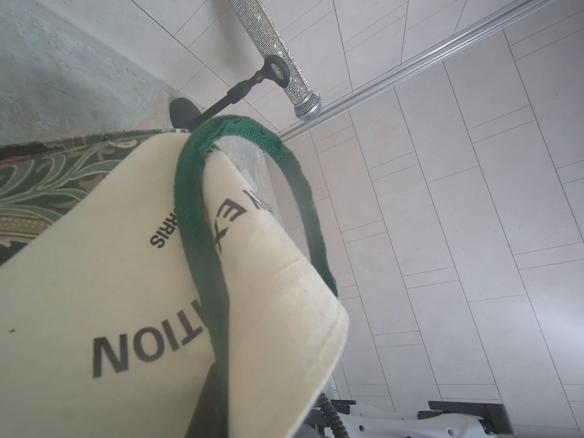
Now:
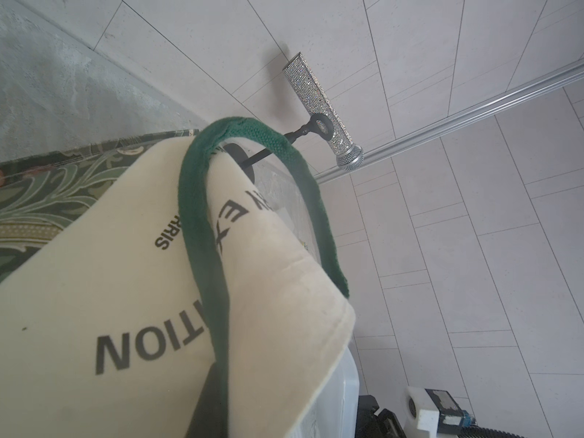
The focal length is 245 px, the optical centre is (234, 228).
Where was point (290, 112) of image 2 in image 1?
[242, 57]
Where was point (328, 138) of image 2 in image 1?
[285, 85]
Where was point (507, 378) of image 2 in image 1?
[450, 308]
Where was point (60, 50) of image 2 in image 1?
out of view
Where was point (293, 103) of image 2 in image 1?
[244, 45]
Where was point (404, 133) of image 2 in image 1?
[360, 84]
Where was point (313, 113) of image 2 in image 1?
[266, 55]
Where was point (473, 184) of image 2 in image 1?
[423, 133]
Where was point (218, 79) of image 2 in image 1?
[154, 14]
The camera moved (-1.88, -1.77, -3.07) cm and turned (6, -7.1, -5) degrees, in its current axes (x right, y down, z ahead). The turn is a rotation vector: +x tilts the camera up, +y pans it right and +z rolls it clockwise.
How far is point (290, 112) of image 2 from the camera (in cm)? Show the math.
In image 1: (242, 57)
Lens distortion: small, but non-square pixels can throw off triangulation
Depth by eye ≈ 56.8 cm
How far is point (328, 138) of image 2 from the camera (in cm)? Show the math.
In image 1: (285, 85)
Lens distortion: small, but non-square pixels can throw off triangulation
Depth by eye ≈ 46.0 cm
